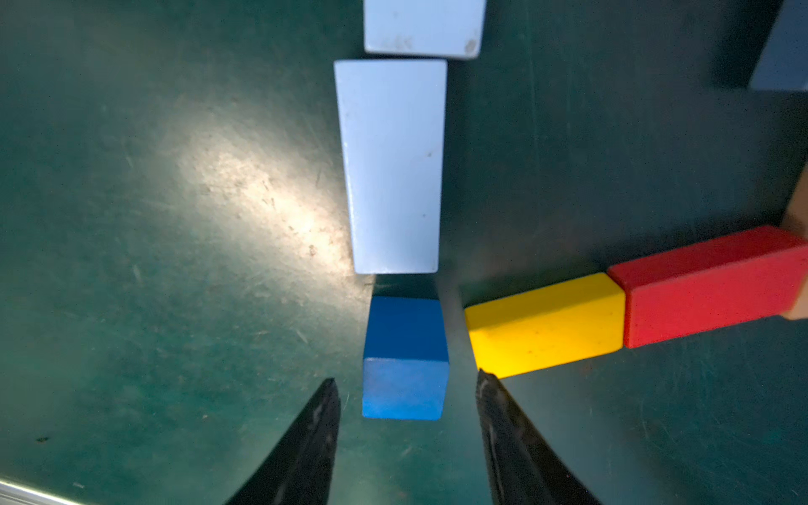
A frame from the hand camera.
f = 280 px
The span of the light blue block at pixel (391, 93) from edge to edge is 2.9 centimetres.
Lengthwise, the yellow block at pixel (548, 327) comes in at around 5.9 centimetres.
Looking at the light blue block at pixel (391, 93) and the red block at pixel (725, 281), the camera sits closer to the light blue block.
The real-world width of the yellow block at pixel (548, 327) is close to 3.1 centimetres.
